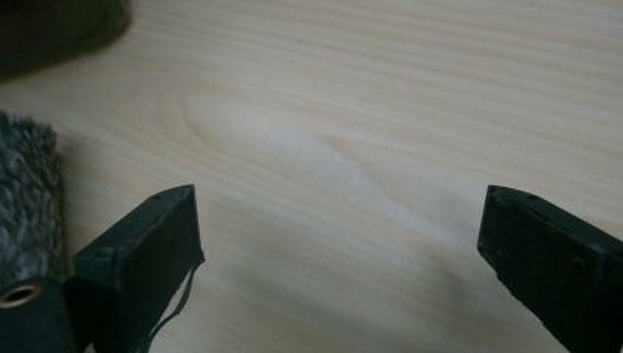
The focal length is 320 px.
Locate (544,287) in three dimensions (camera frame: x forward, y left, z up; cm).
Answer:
(6.9, -5.1, -2.4)

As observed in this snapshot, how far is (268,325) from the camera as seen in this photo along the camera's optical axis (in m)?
0.105

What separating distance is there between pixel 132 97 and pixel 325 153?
0.318 feet

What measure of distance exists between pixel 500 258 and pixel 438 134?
0.065 meters

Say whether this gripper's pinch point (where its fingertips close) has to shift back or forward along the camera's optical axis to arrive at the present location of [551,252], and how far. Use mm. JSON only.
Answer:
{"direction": "back", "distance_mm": 46}

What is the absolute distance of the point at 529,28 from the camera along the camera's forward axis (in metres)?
0.157

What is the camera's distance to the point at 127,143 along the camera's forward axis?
0.460 feet

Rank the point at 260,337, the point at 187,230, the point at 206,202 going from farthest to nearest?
1. the point at 206,202
2. the point at 260,337
3. the point at 187,230

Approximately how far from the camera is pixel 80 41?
171 millimetres

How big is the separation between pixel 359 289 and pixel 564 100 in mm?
121

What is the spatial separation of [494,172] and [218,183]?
0.110 metres

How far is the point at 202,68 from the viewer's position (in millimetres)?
157

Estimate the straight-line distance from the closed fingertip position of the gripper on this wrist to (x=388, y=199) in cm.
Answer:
2.3

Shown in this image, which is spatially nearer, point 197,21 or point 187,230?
point 187,230

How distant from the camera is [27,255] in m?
0.106

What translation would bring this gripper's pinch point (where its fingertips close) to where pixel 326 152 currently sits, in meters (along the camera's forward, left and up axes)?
(0.020, 0.002, 0.017)

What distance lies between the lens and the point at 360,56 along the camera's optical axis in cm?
15.5

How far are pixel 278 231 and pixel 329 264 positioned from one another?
0.88 inches

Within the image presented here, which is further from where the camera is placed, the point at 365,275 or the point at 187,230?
the point at 365,275

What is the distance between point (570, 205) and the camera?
11.7cm

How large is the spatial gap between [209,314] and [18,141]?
9.2cm

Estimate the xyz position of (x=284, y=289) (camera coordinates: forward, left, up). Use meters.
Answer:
(0.110, 0.009, -0.039)

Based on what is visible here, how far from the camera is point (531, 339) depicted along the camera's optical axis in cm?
9.9

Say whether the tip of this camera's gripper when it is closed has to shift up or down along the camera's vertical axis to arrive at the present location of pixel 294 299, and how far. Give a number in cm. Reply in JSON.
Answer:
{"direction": "down", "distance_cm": 3.5}

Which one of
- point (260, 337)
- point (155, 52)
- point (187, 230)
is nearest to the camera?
point (187, 230)

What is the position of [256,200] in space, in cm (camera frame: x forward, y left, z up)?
(12.5, 2.1, -1.0)

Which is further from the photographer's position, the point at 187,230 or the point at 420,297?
the point at 420,297
